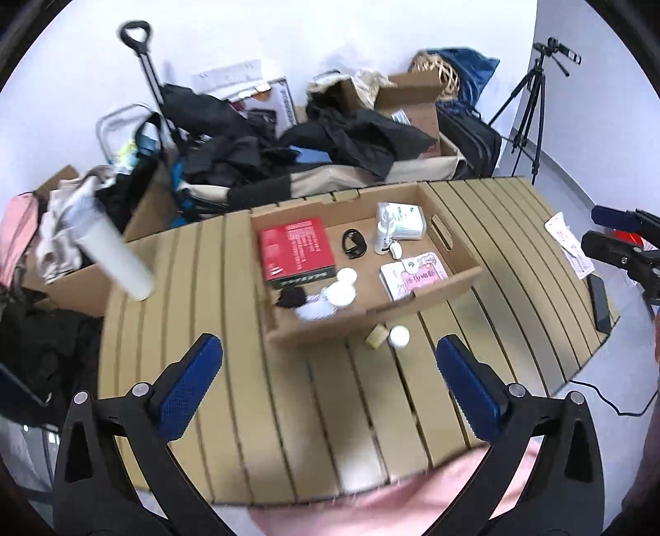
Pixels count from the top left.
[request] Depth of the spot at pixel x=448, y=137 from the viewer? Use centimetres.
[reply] Approx. 65.3cm.
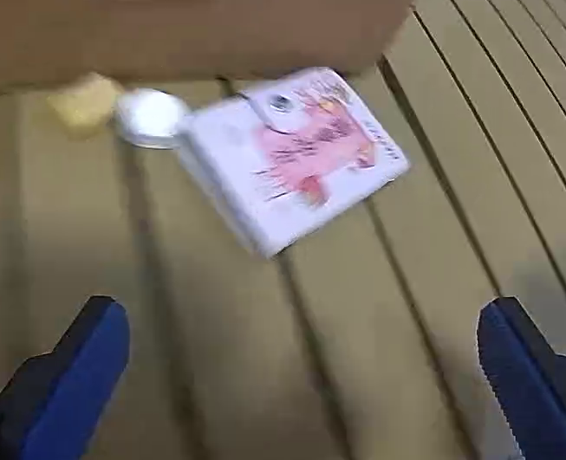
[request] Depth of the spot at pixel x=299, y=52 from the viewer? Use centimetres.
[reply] Approx. 27.8cm.
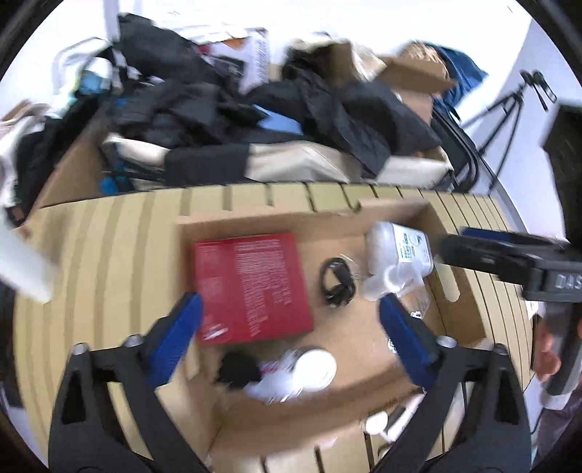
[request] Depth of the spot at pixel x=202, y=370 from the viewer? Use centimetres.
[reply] Approx. 16.9cm.
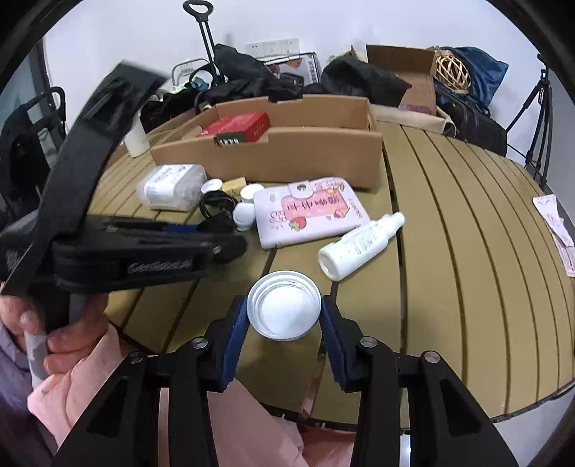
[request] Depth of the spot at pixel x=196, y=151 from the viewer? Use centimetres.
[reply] Approx. 25.0cm.
